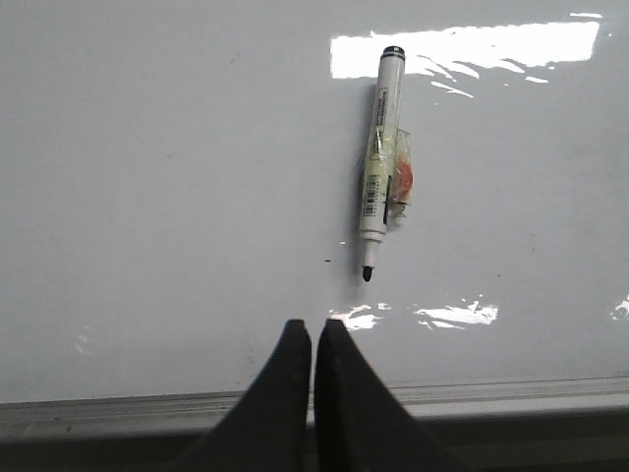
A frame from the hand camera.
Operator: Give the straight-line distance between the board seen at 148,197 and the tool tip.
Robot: 19.1 cm
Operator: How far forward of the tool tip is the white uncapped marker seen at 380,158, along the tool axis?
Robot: 16.0 cm
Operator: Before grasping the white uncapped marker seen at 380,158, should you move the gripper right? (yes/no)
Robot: Yes
